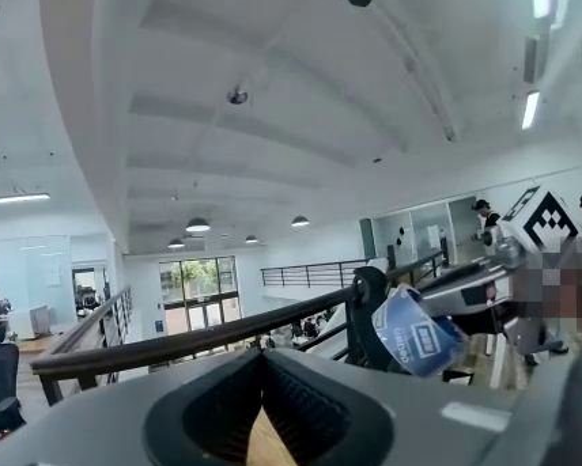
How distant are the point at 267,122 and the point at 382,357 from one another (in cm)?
377.2

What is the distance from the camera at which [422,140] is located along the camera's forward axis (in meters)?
4.317

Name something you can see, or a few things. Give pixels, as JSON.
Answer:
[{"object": "tape", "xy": [414, 332]}]

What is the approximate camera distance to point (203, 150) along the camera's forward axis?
3893 millimetres

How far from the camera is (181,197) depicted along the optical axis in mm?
5213

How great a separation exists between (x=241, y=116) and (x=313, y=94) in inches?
47.73

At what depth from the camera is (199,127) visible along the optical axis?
125.17 inches

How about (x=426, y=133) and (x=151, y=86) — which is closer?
(x=151, y=86)

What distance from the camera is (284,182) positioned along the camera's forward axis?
5.792 meters

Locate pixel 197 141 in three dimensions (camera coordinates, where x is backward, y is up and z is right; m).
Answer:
(-3.585, 1.814, -1.761)

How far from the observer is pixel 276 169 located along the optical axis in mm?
5308

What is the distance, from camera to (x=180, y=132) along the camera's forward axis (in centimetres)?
318.9

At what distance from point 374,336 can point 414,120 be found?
4.311 m

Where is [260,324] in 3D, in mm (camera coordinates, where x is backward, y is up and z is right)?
(-815, -392, -126)

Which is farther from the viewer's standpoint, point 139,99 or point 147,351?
point 139,99

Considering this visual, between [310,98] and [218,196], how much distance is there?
385.1cm

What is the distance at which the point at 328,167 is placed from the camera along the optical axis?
557.2 centimetres

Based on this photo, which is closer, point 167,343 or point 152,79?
point 167,343
